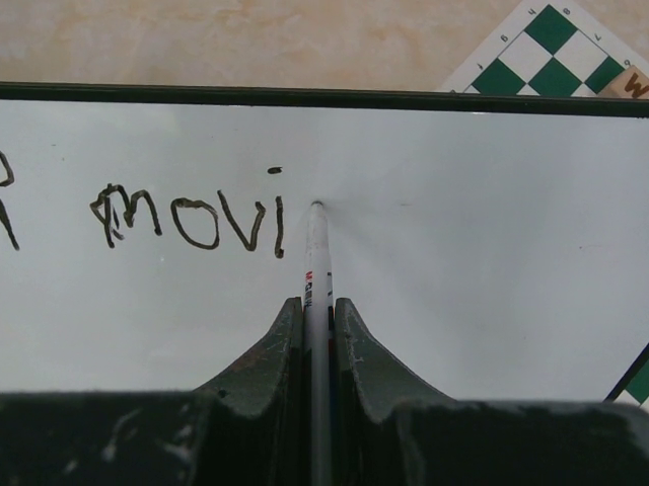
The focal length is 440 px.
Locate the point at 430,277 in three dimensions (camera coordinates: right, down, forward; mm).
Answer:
(51, 17, 208)

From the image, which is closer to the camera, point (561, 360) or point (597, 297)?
point (597, 297)

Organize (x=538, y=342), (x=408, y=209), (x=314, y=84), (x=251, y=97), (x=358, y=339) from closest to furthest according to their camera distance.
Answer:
(x=358, y=339)
(x=251, y=97)
(x=408, y=209)
(x=538, y=342)
(x=314, y=84)

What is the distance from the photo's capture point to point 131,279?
22.1cm

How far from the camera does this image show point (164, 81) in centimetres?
41.1

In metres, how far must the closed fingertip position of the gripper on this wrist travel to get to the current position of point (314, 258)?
0.020

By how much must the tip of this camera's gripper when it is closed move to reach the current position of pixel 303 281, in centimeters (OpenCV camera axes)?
(-1.0, -0.2, 6.7)

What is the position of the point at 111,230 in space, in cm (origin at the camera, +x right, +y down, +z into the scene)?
(-9.7, -0.6, 20.1)

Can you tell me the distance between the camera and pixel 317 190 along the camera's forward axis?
18.1 centimetres

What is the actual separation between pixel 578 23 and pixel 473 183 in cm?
34.7

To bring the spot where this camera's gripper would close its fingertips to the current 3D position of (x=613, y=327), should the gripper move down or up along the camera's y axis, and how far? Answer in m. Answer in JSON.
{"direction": "down", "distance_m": 0.024}

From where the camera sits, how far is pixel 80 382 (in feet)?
0.923

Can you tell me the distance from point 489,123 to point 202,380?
0.222 meters

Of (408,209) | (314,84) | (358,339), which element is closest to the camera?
(358,339)

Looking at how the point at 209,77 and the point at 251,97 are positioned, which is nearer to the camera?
the point at 251,97

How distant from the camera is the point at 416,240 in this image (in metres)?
0.194

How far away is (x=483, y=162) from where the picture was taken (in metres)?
0.168

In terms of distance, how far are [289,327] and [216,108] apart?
0.308ft

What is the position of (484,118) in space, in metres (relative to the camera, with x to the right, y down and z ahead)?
(0.058, -0.045, 0.157)

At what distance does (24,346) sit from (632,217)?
0.327m

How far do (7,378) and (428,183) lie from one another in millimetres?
291

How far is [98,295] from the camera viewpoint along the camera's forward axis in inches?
9.04

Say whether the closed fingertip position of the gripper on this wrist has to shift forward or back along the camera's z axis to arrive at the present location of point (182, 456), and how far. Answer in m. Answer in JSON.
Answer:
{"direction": "back", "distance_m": 0.118}

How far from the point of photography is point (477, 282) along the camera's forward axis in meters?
0.209

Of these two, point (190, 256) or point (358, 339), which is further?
point (190, 256)

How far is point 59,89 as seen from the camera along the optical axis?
0.529 ft

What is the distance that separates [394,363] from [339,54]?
0.380 meters
